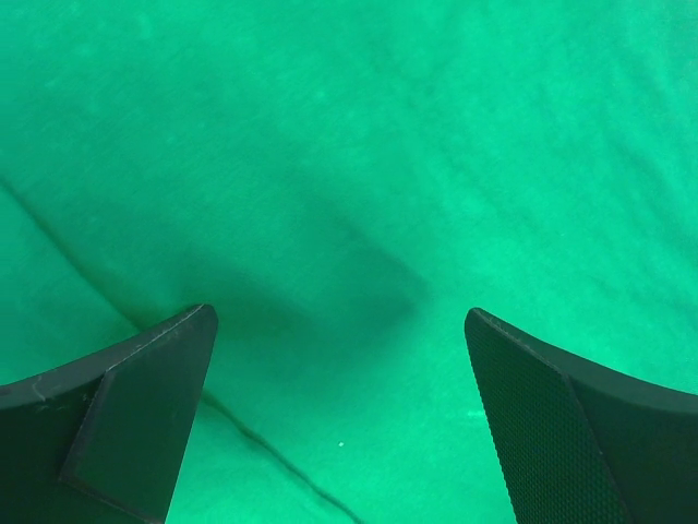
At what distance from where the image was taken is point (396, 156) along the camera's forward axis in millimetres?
150

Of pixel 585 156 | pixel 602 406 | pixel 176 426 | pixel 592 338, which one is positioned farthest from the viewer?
pixel 592 338

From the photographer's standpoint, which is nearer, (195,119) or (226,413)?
(195,119)

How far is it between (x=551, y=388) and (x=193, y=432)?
0.13 meters

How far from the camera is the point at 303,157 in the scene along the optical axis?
0.14 m

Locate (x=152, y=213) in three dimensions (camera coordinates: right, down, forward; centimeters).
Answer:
(-6.0, -1.7, 13.6)

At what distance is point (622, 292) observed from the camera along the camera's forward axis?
19.2cm

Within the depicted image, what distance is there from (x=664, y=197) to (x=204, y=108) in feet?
0.62

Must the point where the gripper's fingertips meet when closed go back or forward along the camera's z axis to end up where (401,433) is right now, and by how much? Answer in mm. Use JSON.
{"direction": "forward", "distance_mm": 35}

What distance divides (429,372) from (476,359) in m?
0.04

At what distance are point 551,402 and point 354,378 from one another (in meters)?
0.09

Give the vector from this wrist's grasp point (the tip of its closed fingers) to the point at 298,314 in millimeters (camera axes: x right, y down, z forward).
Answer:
(-14, 0, 9)

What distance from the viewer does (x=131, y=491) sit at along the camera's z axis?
9.5 centimetres

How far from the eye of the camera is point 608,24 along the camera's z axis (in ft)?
0.51

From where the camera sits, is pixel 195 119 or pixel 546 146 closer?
pixel 195 119

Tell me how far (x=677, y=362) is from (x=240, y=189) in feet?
0.75

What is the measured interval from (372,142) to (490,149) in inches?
1.81

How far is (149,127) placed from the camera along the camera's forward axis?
0.423ft

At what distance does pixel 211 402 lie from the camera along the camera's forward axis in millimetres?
160

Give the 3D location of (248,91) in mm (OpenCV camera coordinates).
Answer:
(-29, -55, 133)

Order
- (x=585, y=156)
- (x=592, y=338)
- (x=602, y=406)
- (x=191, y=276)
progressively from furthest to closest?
(x=592, y=338) → (x=585, y=156) → (x=191, y=276) → (x=602, y=406)

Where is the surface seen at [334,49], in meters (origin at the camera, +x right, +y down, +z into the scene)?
(-0.002, -0.069, 0.136)

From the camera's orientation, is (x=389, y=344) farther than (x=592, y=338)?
No

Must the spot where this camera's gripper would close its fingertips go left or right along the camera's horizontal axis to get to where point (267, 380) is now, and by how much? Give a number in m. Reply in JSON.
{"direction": "left", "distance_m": 0.026}

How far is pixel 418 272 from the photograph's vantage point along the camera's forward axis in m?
0.17

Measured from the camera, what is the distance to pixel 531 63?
0.500 ft

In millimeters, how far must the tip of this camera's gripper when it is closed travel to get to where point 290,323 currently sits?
19
